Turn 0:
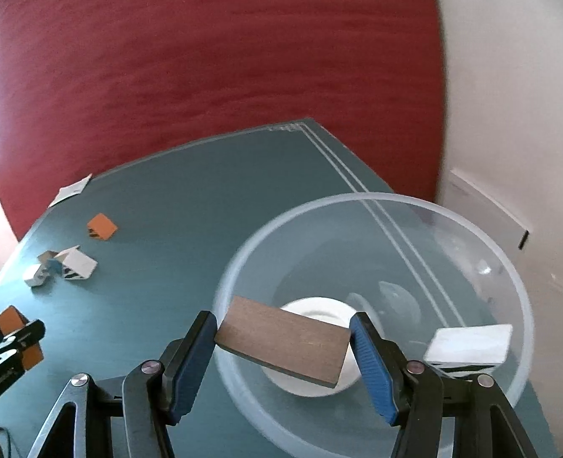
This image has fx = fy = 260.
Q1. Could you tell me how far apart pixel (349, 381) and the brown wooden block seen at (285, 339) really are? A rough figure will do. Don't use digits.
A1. four centimetres

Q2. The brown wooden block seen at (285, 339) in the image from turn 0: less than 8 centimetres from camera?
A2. no

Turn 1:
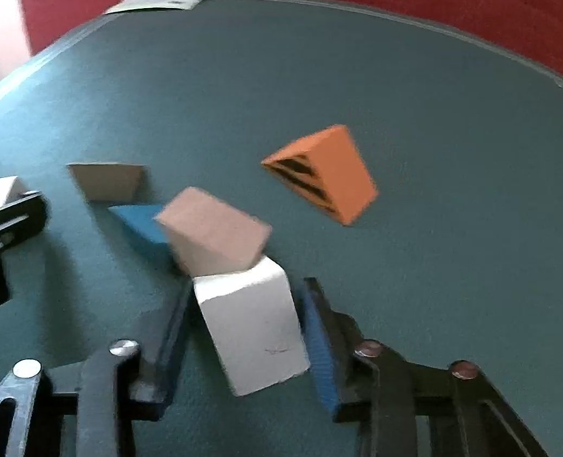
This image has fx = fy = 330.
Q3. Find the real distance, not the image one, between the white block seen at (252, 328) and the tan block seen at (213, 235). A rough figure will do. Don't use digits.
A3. four centimetres

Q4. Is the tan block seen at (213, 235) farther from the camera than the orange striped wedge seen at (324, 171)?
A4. no

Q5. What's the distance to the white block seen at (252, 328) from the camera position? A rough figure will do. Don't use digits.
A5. eleven centimetres

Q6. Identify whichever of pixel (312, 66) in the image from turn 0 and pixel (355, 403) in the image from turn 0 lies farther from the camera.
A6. pixel (312, 66) in the image from turn 0

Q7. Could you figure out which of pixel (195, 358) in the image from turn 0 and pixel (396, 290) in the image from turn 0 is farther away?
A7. pixel (396, 290) in the image from turn 0

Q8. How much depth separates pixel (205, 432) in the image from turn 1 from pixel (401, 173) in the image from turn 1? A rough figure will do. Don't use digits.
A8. eight centimetres

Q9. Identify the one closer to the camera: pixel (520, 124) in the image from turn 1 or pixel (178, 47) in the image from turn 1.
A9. pixel (520, 124) in the image from turn 1

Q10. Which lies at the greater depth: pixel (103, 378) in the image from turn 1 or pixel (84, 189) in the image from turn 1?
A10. pixel (84, 189) in the image from turn 1

